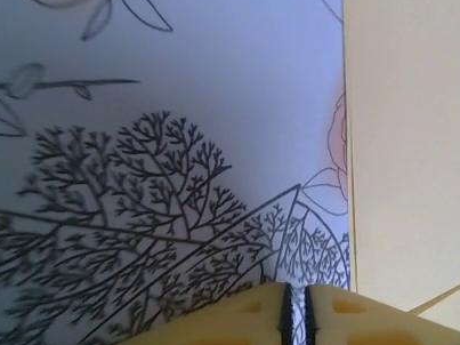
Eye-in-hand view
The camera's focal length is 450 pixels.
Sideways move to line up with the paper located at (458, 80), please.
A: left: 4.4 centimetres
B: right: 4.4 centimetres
B
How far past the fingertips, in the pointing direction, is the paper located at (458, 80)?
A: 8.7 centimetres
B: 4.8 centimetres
B
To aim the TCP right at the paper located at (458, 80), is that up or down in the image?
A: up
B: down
A
